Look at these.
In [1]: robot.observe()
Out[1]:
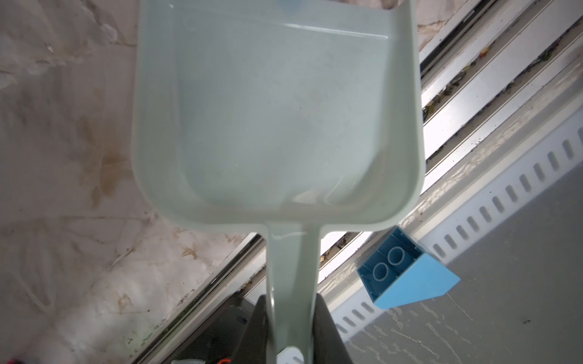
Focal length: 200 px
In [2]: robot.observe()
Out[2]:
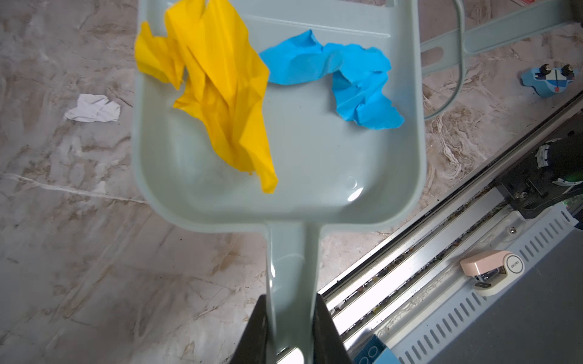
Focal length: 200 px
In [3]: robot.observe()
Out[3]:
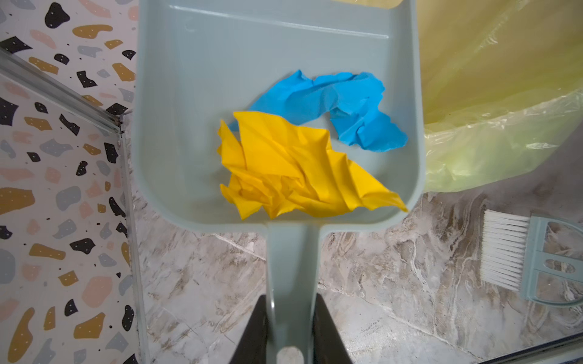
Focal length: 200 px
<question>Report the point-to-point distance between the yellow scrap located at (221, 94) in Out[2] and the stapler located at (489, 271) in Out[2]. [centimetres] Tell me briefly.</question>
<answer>~36.3 cm</answer>
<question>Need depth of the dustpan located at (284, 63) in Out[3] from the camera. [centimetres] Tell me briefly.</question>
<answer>That's 11.4 cm.</answer>
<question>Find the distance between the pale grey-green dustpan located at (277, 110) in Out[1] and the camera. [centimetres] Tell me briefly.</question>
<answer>10.7 cm or so.</answer>
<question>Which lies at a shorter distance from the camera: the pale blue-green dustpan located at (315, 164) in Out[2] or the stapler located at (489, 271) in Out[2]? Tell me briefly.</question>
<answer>That's the pale blue-green dustpan.</answer>
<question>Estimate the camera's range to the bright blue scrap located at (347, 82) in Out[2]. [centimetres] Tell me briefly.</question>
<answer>10.0 cm or so.</answer>
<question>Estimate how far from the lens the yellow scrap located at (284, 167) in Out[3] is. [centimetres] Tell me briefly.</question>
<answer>Its depth is about 10.9 cm.</answer>
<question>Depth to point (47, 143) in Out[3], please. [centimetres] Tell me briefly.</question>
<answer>About 42.5 cm.</answer>
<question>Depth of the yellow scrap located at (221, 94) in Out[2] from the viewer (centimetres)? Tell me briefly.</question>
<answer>Roughly 8.9 cm from the viewpoint.</answer>
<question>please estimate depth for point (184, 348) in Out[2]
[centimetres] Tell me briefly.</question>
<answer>About 25.8 cm from the camera.</answer>
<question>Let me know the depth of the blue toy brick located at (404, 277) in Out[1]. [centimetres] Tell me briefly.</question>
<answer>Approximately 13.5 cm.</answer>
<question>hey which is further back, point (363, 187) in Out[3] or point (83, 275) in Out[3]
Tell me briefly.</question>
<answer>It would be point (83, 275) in Out[3].</answer>
